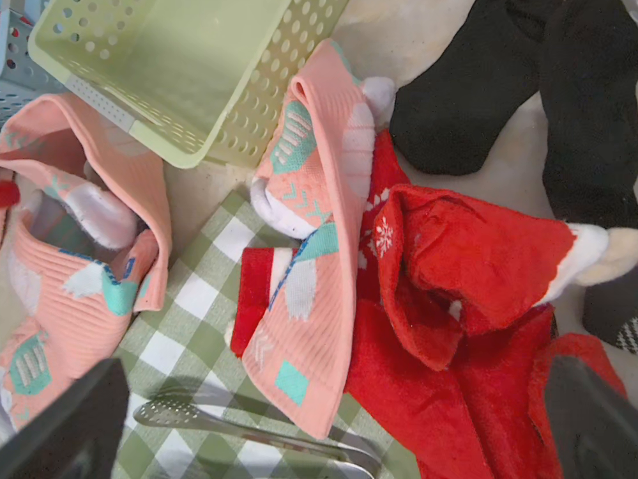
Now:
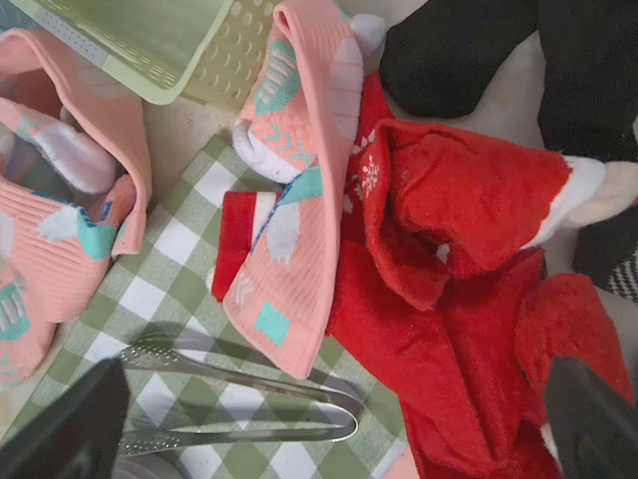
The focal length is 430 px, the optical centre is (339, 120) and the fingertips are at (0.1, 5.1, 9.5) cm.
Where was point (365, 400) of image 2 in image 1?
[382, 458]
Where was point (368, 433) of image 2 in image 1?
out of view
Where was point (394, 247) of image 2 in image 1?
[409, 306]
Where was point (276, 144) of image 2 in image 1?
[292, 203]
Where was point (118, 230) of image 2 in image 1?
[140, 286]
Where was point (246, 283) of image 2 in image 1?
[265, 340]
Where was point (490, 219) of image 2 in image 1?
[500, 280]
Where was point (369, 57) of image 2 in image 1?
[380, 118]
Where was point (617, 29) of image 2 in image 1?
[614, 95]
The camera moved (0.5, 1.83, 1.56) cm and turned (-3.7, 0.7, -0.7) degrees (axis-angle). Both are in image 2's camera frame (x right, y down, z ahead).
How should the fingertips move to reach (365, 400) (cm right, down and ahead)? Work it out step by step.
In image 1: (382, 458)
Lens distortion: small, but non-square pixels can throw off triangulation
Estimated depth ≈ 25.1 cm
Right of the camera ≈ 1.5 cm
Down from the camera ≈ 15.1 cm
From the fingertips = (right, down, depth) − fingertips = (1.5, 15.1, 25.1) − (0.1, 5.1, 9.5) = (1.4, 10.0, 15.6) cm
Would the fingertips close on that exact spot? no
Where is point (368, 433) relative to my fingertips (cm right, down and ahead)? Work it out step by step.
In image 1: out of view, so can't triangulate
Estimated depth ≈ 24.8 cm
Right of the camera ≈ 1.7 cm
Down from the camera ≈ 16.8 cm
From the fingertips = (right, down, depth) − fingertips = (1.7, 16.8, 24.8) − (0.1, 5.1, 9.5) = (1.6, 11.7, 15.3) cm
Would the fingertips close on that exact spot? no
